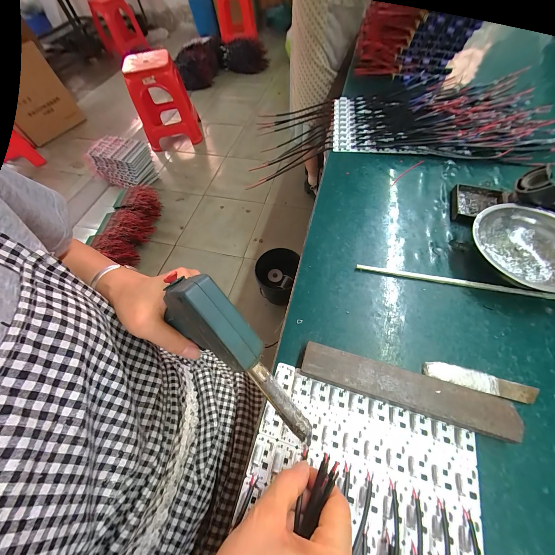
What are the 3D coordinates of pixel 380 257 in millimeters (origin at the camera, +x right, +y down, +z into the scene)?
(143, -28, 327)

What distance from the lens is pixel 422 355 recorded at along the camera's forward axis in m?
0.261

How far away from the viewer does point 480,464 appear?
0.213m

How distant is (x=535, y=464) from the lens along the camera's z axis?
210 millimetres

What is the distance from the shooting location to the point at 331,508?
164 mm

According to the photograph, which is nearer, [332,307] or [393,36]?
[332,307]

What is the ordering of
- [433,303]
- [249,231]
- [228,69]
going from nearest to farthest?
1. [433,303]
2. [249,231]
3. [228,69]

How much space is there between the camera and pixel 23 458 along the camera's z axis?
5.16 inches

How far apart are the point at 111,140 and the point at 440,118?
159.2 cm

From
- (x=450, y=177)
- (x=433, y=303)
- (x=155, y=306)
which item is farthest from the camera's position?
(x=450, y=177)

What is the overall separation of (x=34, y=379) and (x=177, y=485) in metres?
0.201

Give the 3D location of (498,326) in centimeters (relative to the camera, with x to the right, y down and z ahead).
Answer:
(25.5, 5.7, 27.1)

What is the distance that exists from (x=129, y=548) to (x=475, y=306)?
1.438ft

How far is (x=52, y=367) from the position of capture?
0.521 ft

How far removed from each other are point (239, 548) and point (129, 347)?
19.2 centimetres

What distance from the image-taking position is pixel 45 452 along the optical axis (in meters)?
0.144

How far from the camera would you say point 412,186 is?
0.387m

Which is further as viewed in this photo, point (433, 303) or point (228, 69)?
point (228, 69)

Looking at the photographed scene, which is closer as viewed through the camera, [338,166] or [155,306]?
[155,306]

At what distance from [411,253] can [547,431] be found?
8.60 inches

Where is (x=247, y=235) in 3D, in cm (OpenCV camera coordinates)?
(-16.2, -22.2, 124.8)

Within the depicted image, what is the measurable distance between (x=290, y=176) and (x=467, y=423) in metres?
1.328

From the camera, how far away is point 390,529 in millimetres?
196
